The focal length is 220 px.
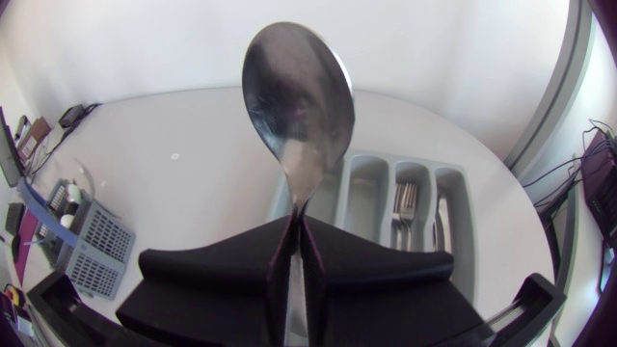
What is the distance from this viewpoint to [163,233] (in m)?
0.304

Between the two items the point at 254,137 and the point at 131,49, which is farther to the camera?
the point at 131,49

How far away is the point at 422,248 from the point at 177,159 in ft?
1.542

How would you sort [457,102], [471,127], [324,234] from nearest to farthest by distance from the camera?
1. [324,234]
2. [457,102]
3. [471,127]

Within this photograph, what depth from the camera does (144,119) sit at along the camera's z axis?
0.535m

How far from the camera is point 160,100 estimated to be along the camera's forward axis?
1.938 feet

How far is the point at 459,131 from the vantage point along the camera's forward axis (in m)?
0.414

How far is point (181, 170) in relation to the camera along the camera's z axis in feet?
1.286

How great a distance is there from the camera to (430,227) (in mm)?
256

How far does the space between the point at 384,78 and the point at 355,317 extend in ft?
1.841

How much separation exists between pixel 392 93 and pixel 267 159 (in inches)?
14.84

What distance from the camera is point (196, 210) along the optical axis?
1.089ft

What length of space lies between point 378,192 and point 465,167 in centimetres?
21.8

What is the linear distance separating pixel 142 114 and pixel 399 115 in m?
0.737

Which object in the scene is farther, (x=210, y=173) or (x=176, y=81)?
(x=176, y=81)

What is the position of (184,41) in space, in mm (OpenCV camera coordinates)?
(-325, -340, 489)

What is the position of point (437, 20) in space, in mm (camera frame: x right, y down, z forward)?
(312, -322, 347)

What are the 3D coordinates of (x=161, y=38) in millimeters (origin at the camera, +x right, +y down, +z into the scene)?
(-410, -369, 477)

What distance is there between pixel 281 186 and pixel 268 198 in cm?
6.6

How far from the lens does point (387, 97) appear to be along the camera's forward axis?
0.503 meters

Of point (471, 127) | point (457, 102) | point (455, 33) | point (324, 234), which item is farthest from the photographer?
point (471, 127)

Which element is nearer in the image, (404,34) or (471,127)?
(404,34)

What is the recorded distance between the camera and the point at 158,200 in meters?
0.347
